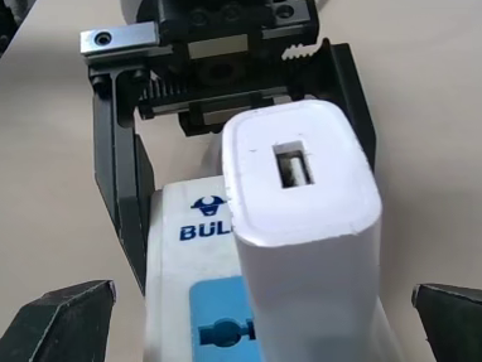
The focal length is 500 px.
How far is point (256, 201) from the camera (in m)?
0.076
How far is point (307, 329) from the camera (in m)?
0.083
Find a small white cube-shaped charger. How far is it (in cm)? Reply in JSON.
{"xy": [303, 259], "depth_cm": 7.3}
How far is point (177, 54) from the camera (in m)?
0.154
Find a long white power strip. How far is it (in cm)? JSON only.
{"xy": [207, 360], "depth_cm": 10.5}
